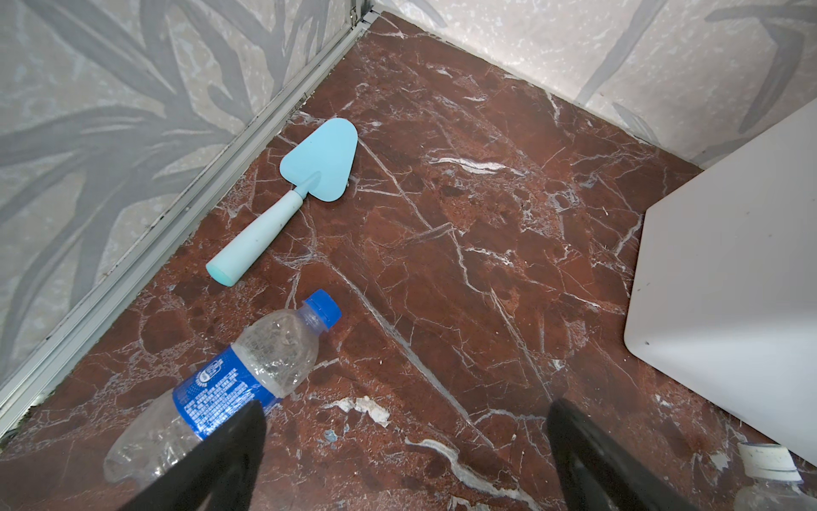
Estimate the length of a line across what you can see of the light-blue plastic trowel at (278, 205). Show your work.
Physical span ≈ 18.7 cm
Edges: (206, 267), (357, 138)
Span in pixels = sqrt((357 - 206)^2 + (267 - 138)^2) = 199 px
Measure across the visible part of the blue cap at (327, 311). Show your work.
Physical span ≈ 2.9 cm
Edges: (312, 294), (336, 321)
Span in pixels = sqrt((336 - 312)^2 + (321 - 294)^2) = 36 px
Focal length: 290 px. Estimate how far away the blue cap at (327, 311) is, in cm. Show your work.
Depth = focal length * physical span / span in pixels = 290 * 2.9 / 36 = 23.4 cm
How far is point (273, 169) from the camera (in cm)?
31.0
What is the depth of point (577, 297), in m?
0.31
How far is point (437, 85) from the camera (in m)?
0.40
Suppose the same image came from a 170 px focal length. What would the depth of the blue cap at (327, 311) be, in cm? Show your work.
Depth = focal length * physical span / span in pixels = 170 * 2.9 / 36 = 13.7 cm
